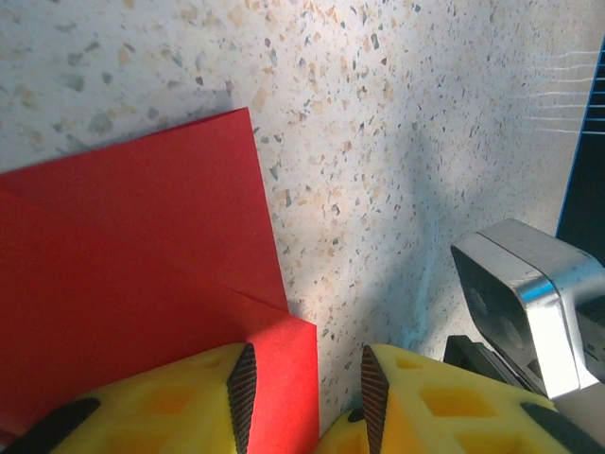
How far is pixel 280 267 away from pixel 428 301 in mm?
118

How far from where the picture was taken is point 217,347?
0.085 m

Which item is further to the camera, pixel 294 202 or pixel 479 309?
pixel 479 309

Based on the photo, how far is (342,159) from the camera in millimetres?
111

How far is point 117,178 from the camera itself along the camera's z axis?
6.2 centimetres

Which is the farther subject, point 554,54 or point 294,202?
point 554,54

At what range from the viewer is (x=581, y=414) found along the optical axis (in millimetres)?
101

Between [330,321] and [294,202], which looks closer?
[294,202]

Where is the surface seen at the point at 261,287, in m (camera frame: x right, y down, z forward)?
(-0.010, 0.015, 0.094)

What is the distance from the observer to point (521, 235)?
11.2cm

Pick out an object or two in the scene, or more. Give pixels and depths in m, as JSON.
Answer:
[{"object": "paper", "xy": [142, 255], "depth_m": 0.068}]

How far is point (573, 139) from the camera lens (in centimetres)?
44.1

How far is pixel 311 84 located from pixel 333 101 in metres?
0.010

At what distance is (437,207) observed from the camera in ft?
0.567

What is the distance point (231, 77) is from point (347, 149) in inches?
1.82

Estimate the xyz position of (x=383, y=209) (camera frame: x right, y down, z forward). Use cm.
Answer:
(3.0, -0.6, 13.6)

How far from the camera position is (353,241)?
12.5 centimetres

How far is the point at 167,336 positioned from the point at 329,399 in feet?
0.274
